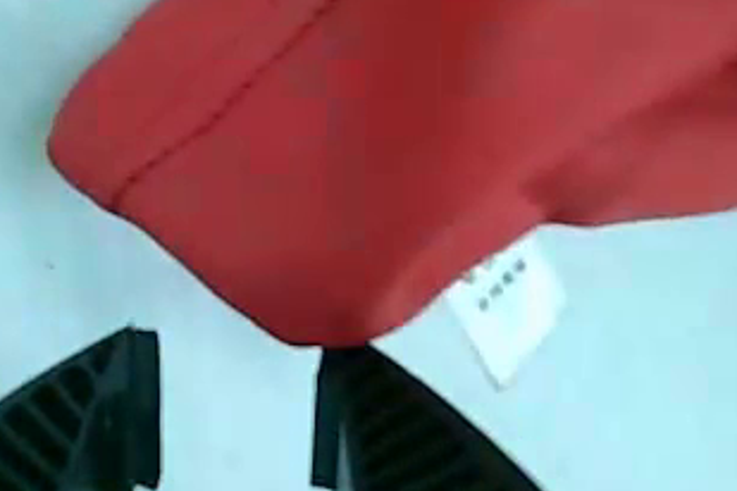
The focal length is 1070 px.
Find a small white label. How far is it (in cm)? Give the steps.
Location: (511, 311)
Endpoints: (468, 338), (561, 285)
Size in pixels = √((561 − 468)² + (338 − 285)²) = 107 px
True size ≈ 1.7 cm
Distance = focal length × true size / size in pixels = 1070 × 1.7 / 107 = 17.0 cm
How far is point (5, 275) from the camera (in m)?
0.169
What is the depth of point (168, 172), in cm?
15.4
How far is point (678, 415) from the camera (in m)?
0.181
